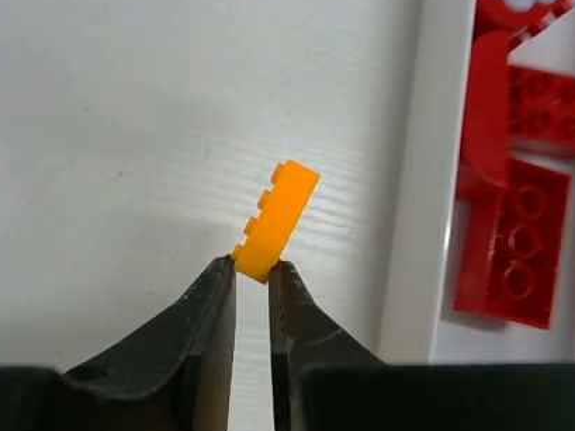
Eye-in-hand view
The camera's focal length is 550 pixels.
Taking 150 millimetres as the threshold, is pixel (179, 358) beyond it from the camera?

Nope

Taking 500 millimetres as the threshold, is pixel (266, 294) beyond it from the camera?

Nope

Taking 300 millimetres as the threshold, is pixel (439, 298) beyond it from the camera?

Nope

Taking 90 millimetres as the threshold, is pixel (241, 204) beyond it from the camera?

Yep

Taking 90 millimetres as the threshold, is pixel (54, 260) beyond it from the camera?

Yep

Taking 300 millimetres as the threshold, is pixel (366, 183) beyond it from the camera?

Nope

